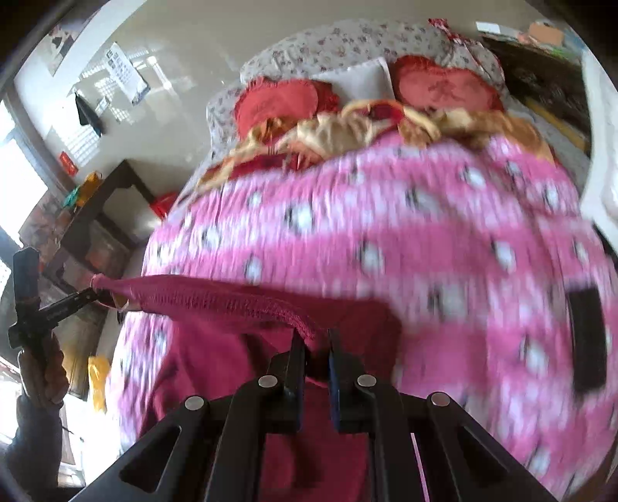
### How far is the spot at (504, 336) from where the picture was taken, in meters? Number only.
0.202

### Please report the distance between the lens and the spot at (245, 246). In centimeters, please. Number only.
40.9

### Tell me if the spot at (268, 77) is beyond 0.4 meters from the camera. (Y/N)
Y

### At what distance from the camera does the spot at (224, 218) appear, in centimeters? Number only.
44.0

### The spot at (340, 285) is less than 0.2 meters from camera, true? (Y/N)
N

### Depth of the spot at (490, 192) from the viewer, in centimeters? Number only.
26.9

